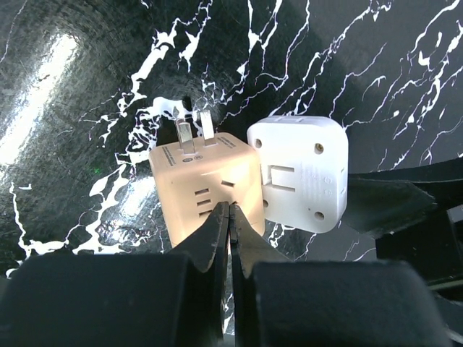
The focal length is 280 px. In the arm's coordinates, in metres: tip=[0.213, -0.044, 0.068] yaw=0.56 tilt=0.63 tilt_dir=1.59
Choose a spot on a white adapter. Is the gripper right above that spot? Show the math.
White adapter: at (300, 173)
Where the gripper would land: (228, 212)
Error right in the picture ≈ 0.040 m
Error up in the picture ≈ 0.019 m
Picture right, in the arm's axes = (cos(yaw), sin(yaw)) = (cos(0.56), sin(0.56)) = (0.847, 0.531)
Picture up, in the arm's axes = (-sin(yaw), cos(yaw)) = (-0.531, 0.847)
Move = error right · picture right + error up · picture up = 0.040 · (0.847, 0.531) + 0.019 · (-0.531, 0.847) = (0.024, 0.037) m
Target = tip + move = (0.213, -0.044) + (0.024, 0.037) = (0.237, -0.007) m
Distance to move = √(0.024² + 0.037²) = 0.044 m
Lined up (within 0.02 m)? 0.044 ≥ 0.02, so no
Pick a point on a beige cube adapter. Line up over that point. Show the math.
Beige cube adapter: at (206, 191)
Where the gripper would land: (228, 212)
Error right in the picture ≈ -0.011 m
Error up in the picture ≈ 0.011 m
Picture right, in the arm's axes = (cos(yaw), sin(yaw)) = (cos(0.56), sin(0.56)) = (0.847, 0.531)
Picture up, in the arm's axes = (-sin(yaw), cos(yaw)) = (-0.531, 0.847)
Move = error right · picture right + error up · picture up = -0.011 · (0.847, 0.531) + 0.011 · (-0.531, 0.847) = (-0.015, 0.003) m
Target = tip + move = (0.213, -0.044) + (-0.015, 0.003) = (0.198, -0.041) m
Distance to move = √((-0.015)² + 0.003²) = 0.015 m
Already lined up (within 0.02 m)? 0.015 < 0.02, so yes
